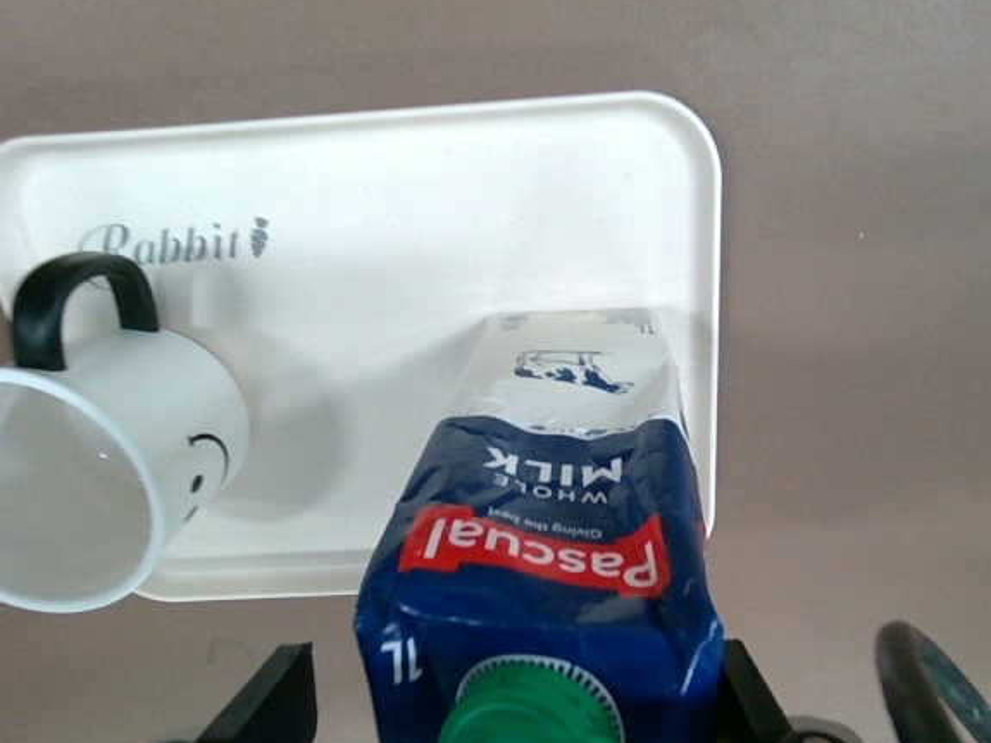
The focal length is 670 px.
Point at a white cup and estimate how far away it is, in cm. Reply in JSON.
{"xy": [124, 424], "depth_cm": 21.8}
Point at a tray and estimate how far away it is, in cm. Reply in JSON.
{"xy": [338, 250], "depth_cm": 28.1}
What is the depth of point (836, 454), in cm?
32.2
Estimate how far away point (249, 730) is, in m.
0.117
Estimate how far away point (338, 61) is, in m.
0.262
